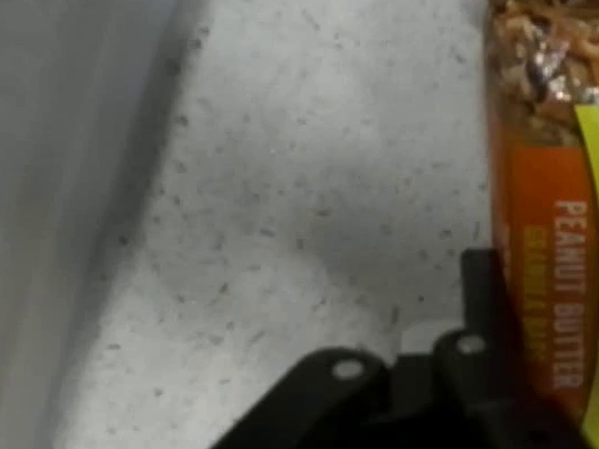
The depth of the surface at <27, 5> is 18.7 cm.
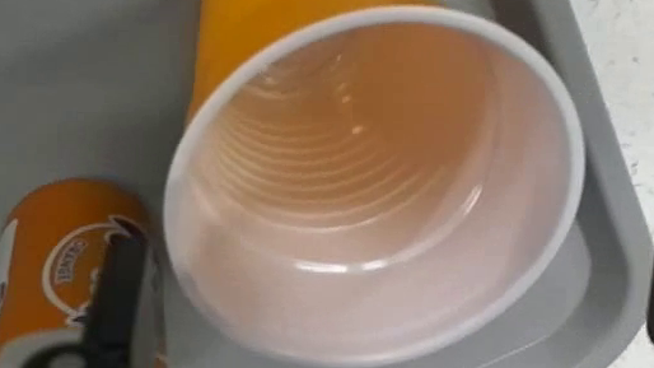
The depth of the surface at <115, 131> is 31.4 cm.
